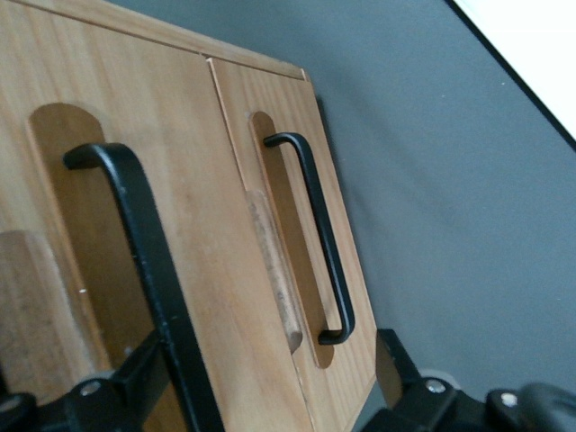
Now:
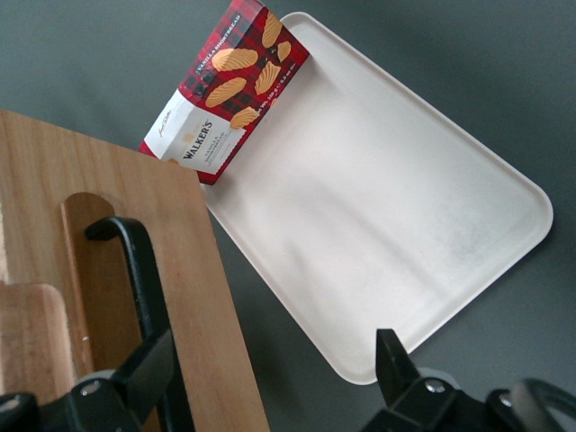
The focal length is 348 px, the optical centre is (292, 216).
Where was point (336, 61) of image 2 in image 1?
out of view
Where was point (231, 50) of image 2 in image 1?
out of view
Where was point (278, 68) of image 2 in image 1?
out of view
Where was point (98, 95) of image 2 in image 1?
out of view
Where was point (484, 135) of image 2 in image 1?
out of view
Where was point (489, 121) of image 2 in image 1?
out of view
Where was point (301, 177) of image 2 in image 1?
out of view
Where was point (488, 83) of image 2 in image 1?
out of view
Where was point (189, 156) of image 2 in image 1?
out of view
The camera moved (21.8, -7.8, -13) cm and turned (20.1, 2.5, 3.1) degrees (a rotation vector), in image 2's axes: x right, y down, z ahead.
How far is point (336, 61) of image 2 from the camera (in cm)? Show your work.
In image 1: out of view, so can't triangulate
Depth by eye ≈ 40.9 cm
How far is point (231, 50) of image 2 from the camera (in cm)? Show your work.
In image 1: out of view, so can't triangulate
Depth by eye ≈ 34.6 cm
